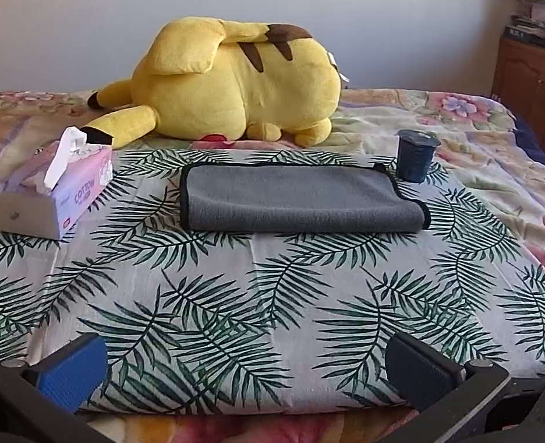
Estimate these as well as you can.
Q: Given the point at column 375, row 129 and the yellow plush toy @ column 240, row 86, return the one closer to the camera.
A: the yellow plush toy @ column 240, row 86
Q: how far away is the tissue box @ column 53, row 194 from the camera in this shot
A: 40.3 centimeters
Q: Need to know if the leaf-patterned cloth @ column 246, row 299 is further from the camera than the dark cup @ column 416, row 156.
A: nope
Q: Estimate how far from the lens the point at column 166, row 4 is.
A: 153.7 centimeters
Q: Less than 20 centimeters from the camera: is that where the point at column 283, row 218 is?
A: nope
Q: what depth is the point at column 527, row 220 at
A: 63.0 centimeters
